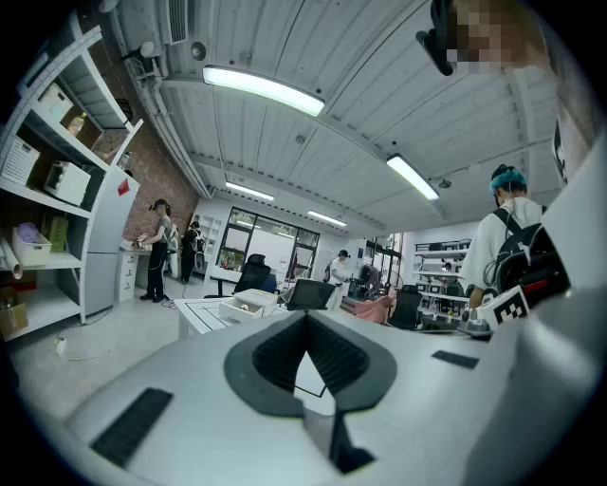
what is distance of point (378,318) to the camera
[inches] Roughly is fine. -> 96 inches.
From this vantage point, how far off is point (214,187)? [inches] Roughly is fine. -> 157 inches.
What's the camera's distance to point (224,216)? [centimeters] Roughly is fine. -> 407 centimeters.
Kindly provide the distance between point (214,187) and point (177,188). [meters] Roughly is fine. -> 1.48 meters.
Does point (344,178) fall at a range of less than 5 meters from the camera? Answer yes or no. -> Yes.
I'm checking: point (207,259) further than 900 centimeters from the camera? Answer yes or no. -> No.
